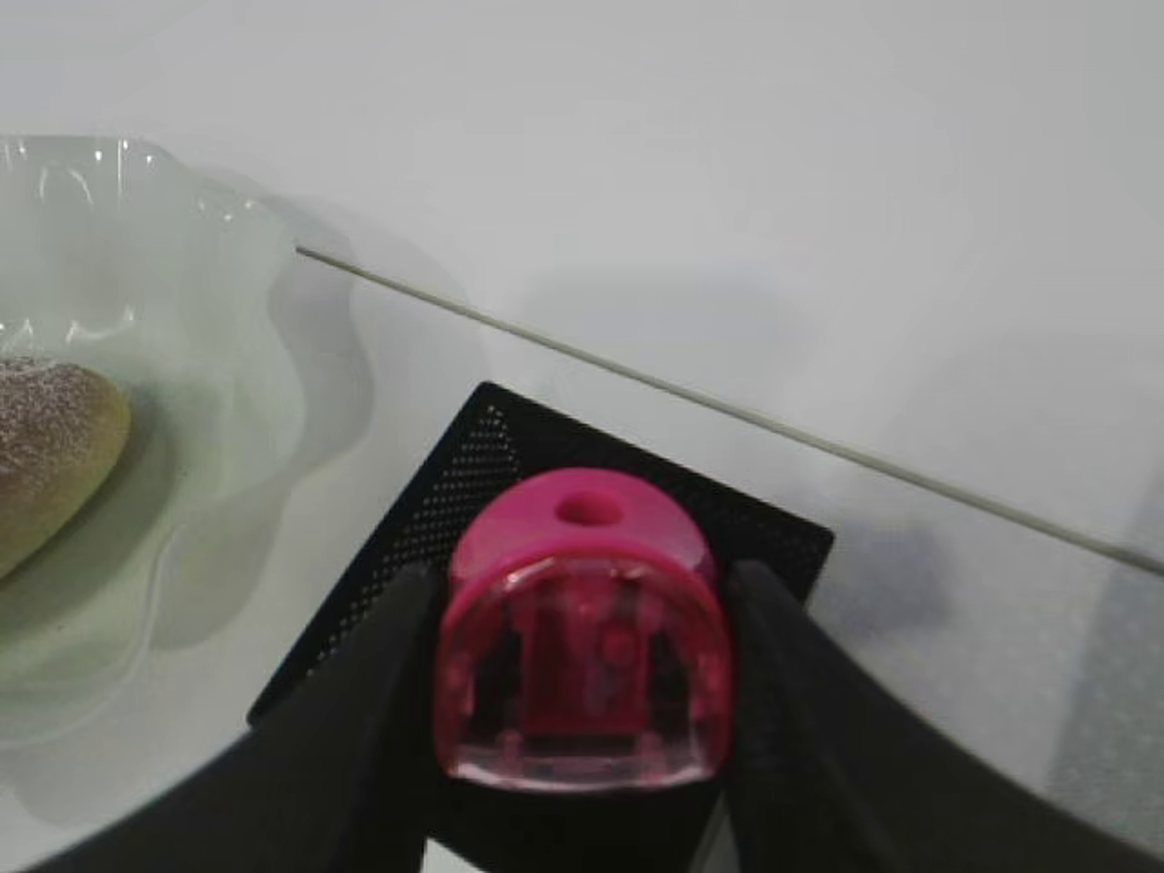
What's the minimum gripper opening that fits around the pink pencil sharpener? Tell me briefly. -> Around 0.032 m across.
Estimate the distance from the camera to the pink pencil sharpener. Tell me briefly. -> 0.097 m or so.
